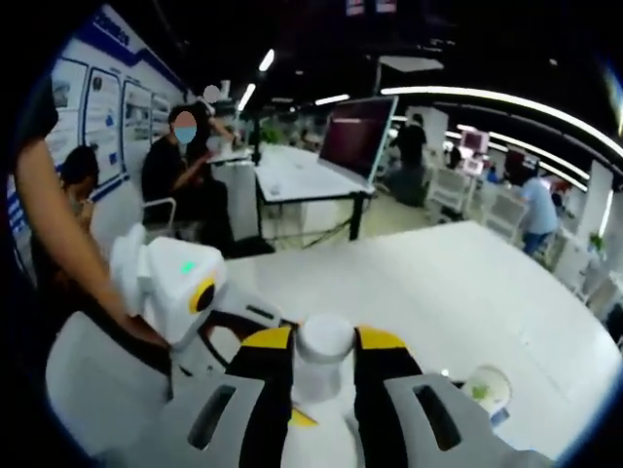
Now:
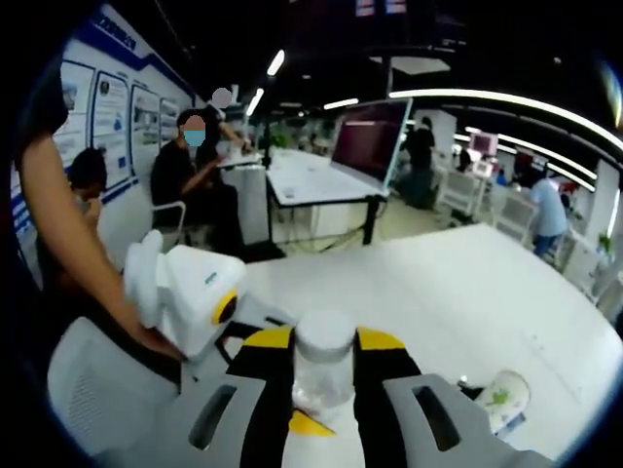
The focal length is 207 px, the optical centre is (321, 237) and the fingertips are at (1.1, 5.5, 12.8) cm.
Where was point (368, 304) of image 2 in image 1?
[353, 298]
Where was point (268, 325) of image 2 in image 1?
[251, 315]
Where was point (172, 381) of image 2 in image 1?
[163, 373]
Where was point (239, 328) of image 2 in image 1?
[222, 316]
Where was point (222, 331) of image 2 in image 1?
[204, 319]
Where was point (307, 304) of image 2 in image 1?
[294, 298]
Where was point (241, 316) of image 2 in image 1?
[223, 305]
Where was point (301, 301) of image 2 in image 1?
[288, 295]
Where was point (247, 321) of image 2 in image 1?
[230, 310]
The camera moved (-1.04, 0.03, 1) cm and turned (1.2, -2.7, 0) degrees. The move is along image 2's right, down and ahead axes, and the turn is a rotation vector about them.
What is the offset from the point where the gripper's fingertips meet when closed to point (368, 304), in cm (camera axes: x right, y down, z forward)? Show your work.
Match in image 1: (353, 298)
Lens distortion: small
Without the rotation = (353, 298) rotated by (-1.2, 2.7, 0) degrees = (363, 303)
Disparity in x = 363 - 368 = -5 px, too small to triangulate
Depth by eye ≈ 34.8 cm
Right of the camera ≈ 8.4 cm
Down from the camera ≈ 12.1 cm
From the fingertips = (right, down, depth) - fingertips = (8.4, 12.1, 34.8) - (1.1, 5.5, 12.8) = (7.3, 6.6, 22.0) cm
Would closing now pinch that exact spot? no
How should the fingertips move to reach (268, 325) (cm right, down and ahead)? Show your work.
Match in image 1: (251, 315)
Lens distortion: small
Without the rotation = (251, 315) rotated by (-1.2, 2.7, 0) degrees = (261, 319)
Disparity in x = 261 - 268 = -7 px, too small to triangulate
Depth by eye ≈ 16.6 cm
Right of the camera ≈ -4.7 cm
Down from the camera ≈ 7.8 cm
From the fingertips = (right, down, depth) - fingertips = (-4.7, 7.8, 16.6) - (1.1, 5.5, 12.8) = (-5.8, 2.3, 3.8) cm
Would closing now pinch that exact spot? no
